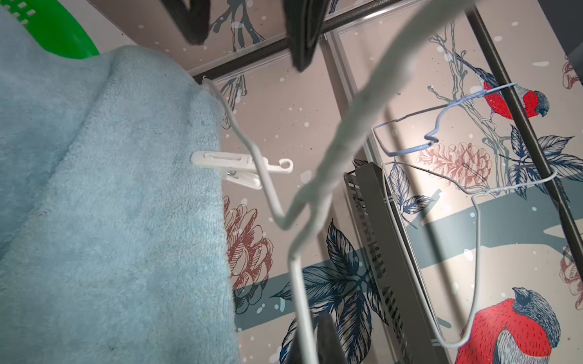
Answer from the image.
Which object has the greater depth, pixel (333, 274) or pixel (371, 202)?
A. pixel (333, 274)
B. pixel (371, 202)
A. pixel (333, 274)
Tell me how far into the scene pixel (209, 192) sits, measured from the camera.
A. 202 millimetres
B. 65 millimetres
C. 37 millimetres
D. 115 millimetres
A. 202 millimetres
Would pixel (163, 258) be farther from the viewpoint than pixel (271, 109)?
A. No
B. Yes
A. No
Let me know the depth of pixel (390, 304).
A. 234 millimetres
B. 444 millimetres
B. 444 millimetres
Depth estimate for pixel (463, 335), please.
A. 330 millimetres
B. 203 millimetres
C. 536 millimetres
C. 536 millimetres
